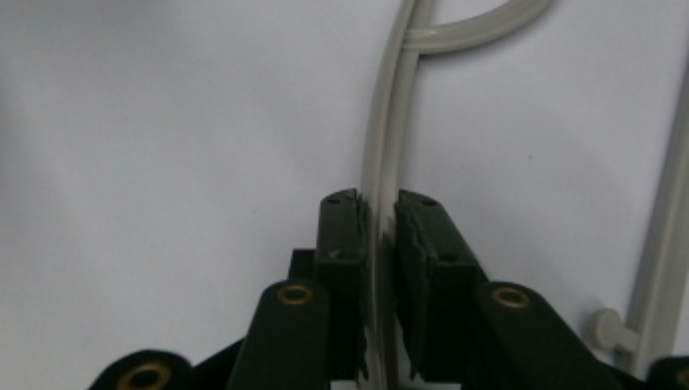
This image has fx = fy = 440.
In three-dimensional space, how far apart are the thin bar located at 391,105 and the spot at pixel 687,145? 8.8 cm
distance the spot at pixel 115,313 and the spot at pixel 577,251 12.2 cm
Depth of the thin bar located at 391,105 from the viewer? 13.1 cm
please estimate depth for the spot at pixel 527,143 13.1 cm
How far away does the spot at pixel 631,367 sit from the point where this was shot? 8.8 cm
